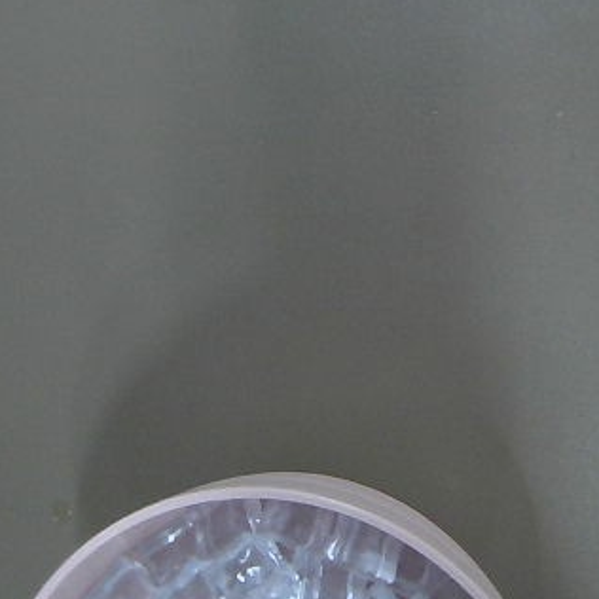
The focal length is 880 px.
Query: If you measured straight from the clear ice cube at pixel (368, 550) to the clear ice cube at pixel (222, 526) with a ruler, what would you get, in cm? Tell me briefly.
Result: They're about 5.7 cm apart.
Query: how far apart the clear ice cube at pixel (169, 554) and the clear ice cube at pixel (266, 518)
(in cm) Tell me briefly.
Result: My estimate is 4.1 cm.
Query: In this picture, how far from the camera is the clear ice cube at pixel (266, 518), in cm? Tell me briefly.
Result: Maybe 32.8 cm.
